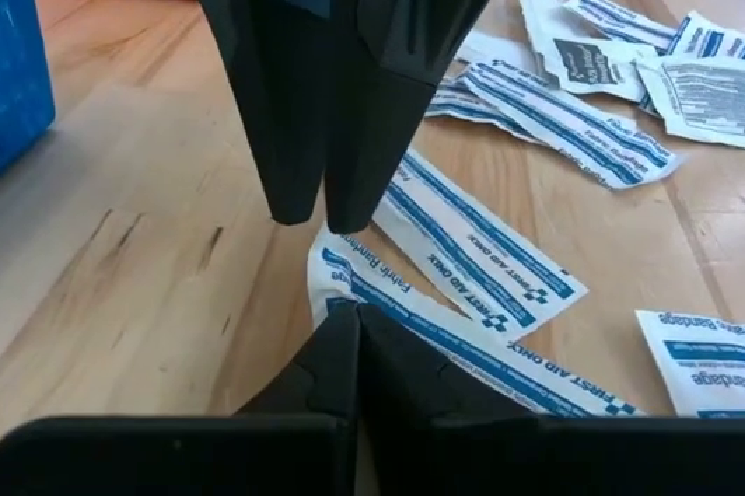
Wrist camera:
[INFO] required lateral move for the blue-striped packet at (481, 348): Right
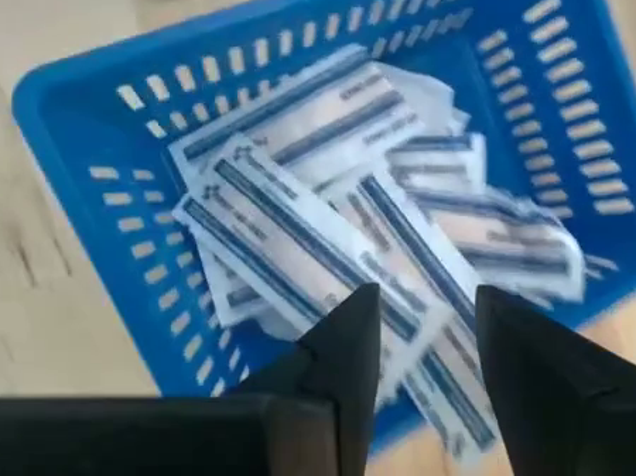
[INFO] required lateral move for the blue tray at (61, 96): Left
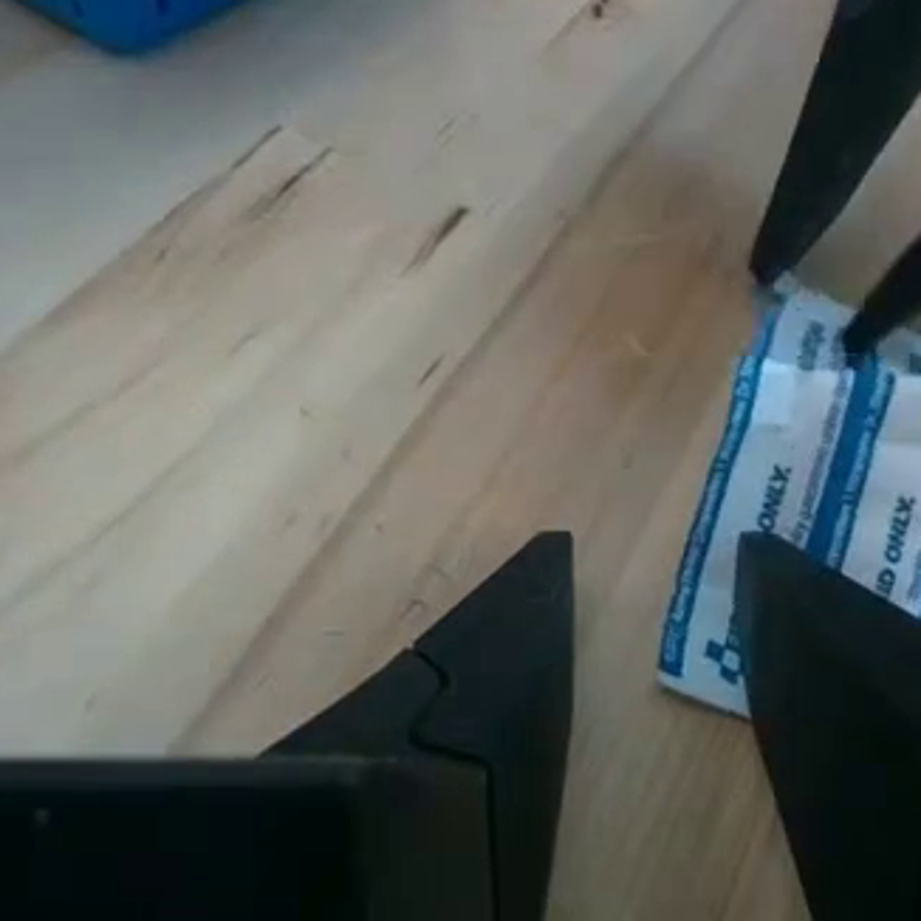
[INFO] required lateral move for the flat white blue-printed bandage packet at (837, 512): Right
